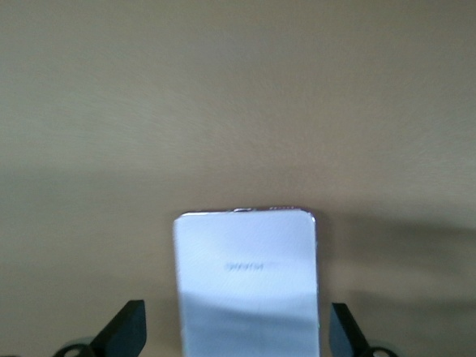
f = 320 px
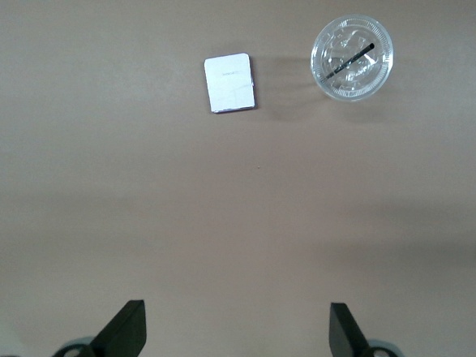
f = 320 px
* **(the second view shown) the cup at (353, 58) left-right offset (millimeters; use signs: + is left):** -122
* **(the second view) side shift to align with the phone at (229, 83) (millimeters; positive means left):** 38
